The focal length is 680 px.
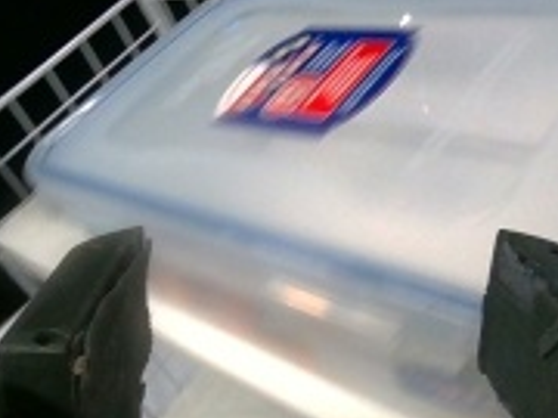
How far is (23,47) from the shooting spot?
1.01 metres

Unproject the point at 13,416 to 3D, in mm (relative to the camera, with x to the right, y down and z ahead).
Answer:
(-29, 23, 71)

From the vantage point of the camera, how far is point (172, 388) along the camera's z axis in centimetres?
47.8

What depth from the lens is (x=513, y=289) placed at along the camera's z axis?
0.10 m

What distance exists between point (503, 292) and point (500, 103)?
0.12 meters

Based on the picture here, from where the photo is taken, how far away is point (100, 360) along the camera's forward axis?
0.08 m

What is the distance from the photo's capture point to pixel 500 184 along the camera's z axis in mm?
183

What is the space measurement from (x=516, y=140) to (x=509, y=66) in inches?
1.43

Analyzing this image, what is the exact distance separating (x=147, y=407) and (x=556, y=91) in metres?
0.36

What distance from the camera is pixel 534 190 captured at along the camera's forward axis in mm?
178

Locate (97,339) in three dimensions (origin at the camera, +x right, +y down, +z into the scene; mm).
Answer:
(-21, 15, 77)

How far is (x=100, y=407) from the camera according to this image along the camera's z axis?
0.254 feet

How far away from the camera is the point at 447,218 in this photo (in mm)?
181
